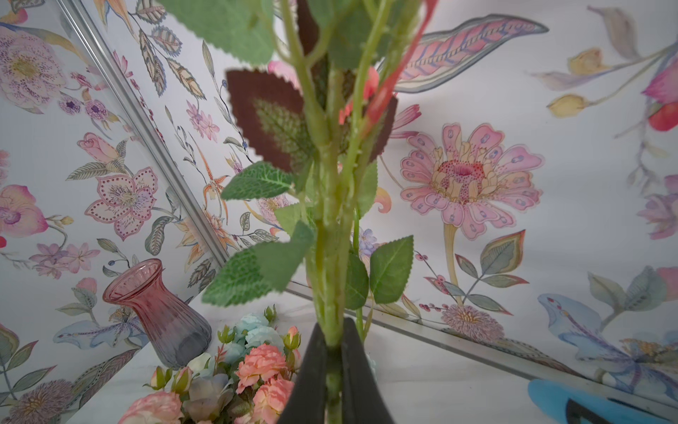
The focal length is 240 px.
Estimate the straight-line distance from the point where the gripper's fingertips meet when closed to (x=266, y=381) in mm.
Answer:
323

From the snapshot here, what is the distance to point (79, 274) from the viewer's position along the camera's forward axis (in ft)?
1.777

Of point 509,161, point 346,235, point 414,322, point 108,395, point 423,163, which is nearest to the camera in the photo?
point 346,235

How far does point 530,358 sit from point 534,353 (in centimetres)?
1.3

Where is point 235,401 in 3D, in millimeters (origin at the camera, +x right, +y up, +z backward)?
(-143, -276, -353)

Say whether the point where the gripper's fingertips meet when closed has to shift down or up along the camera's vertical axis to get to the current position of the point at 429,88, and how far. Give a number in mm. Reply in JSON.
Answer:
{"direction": "up", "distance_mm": 168}

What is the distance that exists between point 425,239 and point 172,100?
572 mm

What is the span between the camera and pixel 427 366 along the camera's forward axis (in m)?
0.392

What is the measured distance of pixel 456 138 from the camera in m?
0.272

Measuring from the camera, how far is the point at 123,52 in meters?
0.513

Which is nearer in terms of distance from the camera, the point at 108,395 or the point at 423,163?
the point at 423,163

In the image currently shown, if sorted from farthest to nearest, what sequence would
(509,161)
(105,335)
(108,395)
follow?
(105,335)
(108,395)
(509,161)

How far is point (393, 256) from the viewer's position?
0.520 feet

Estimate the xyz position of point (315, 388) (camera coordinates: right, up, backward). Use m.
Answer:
(-0.004, -0.047, -0.065)

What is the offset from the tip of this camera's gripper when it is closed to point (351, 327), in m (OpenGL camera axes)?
(0.007, 0.006, 0.004)

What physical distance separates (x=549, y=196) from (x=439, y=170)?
0.113 m

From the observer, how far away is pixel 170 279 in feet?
2.281

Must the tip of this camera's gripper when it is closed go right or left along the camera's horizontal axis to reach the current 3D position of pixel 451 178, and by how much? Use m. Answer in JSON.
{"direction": "right", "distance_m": 0.150}

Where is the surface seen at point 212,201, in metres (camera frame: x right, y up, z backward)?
(-0.332, 0.005, -0.660)

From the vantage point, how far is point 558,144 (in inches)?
9.04

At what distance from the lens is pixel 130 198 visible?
0.608 meters

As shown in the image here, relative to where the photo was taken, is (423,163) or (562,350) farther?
(562,350)

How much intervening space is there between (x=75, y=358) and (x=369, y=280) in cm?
76.9

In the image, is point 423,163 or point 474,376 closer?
point 423,163

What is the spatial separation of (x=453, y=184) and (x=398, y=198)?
76 millimetres

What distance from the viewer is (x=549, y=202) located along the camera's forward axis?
25.7cm

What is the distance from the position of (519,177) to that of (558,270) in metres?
0.127
